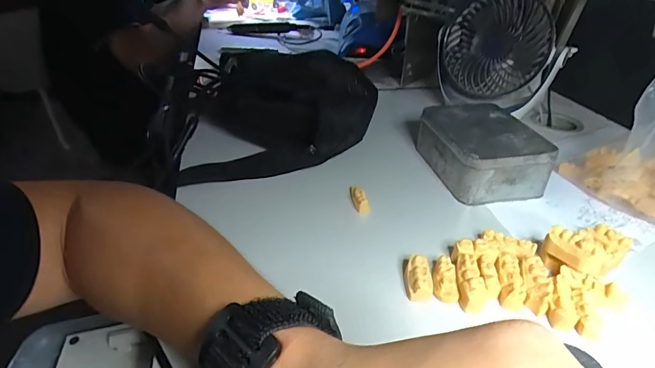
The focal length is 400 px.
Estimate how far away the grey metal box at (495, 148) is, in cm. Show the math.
Edges: (416, 149), (558, 149)
Actual size ≈ 14.9 cm
Size in the image = 558 - 416 = 142 px
Distance = focal length * actual size / size in the image = 400 * 14.9 / 142 = 42.0 cm
